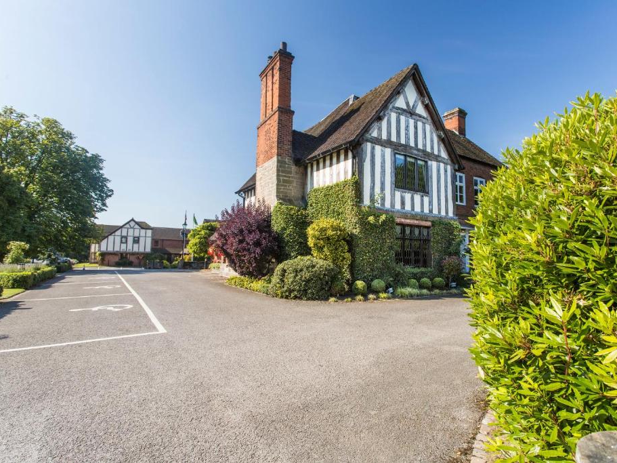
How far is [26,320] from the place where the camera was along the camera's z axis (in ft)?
25.4

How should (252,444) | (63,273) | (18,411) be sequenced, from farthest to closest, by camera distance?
(63,273), (18,411), (252,444)

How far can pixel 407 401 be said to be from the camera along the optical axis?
3.48 meters

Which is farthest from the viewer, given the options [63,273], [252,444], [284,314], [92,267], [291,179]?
[92,267]

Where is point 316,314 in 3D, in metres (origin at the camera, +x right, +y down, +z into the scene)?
(0.24, 2.21, 8.27)

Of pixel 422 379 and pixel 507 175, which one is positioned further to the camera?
pixel 422 379

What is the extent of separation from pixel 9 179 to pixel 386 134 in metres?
22.6

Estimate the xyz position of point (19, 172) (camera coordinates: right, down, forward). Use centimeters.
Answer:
(-2438, -501, 2771)

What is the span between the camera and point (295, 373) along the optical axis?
4328 millimetres

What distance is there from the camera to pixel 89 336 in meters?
6.31

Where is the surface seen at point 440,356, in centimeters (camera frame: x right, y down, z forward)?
(216, 202, 496)

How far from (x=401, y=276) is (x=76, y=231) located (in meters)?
33.5

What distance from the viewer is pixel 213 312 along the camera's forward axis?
28.9 ft

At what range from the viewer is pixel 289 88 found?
14.6 m

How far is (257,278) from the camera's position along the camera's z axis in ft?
48.3

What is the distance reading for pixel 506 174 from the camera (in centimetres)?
262

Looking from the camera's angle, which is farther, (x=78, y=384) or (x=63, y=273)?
(x=63, y=273)

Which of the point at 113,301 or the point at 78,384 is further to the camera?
the point at 113,301

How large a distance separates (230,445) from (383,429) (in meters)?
1.40

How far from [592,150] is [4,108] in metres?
41.0

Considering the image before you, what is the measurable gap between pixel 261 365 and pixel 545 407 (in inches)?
146

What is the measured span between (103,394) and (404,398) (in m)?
3.49

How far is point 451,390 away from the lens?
3.73m
